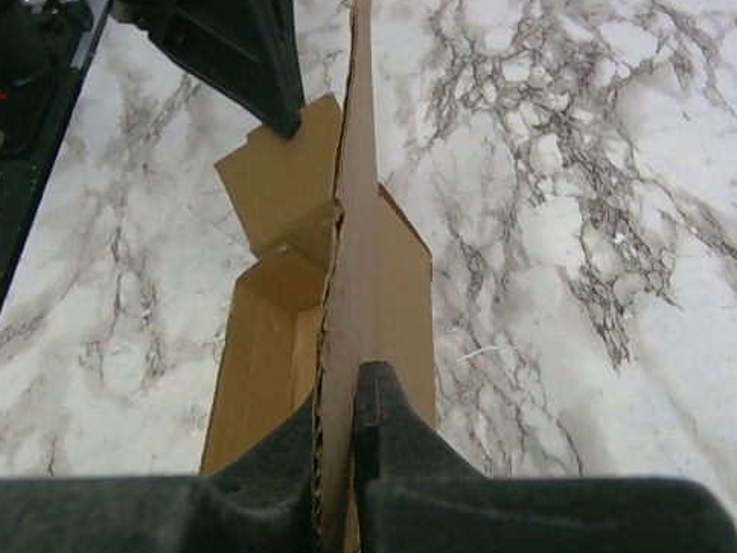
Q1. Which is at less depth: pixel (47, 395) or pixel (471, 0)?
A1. pixel (47, 395)

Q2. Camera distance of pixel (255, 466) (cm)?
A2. 8 centimeters

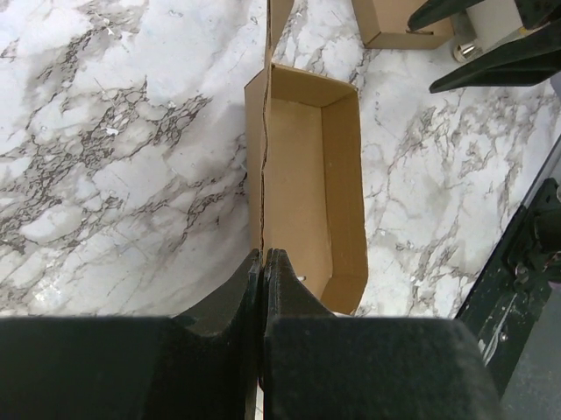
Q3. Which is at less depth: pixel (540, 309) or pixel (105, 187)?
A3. pixel (105, 187)

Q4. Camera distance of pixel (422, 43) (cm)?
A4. 44 centimeters

